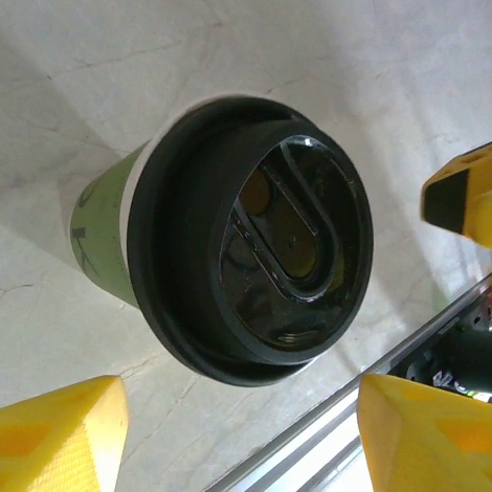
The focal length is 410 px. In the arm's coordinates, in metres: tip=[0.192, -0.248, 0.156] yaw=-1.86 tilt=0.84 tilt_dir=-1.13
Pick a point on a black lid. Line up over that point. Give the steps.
Black lid: pixel (254, 242)
Where the gripper would land: (58, 330)
Gap right in the image: about 0.016 m
Gap up in the image: about 0.037 m
Image right, in the arm's axes = (cos(yaw), sin(yaw)) = (cos(-1.86), sin(-1.86)) = (-0.285, -0.958)
Image up, in the arm's axes = (-sin(yaw), cos(yaw)) = (0.958, -0.285)
Move = gap right * image right + gap up * image up = 0.016 * (-0.285, -0.958) + 0.037 * (0.958, -0.285) = (0.031, -0.026) m
Target = tip + move = (0.192, -0.248) + (0.031, -0.026) = (0.223, -0.274) m
Length of the move = sqrt(0.031^2 + (-0.026)^2) = 0.040 m
Lined up to begin with (within 0.02 m)? 0.040 >= 0.02, so no
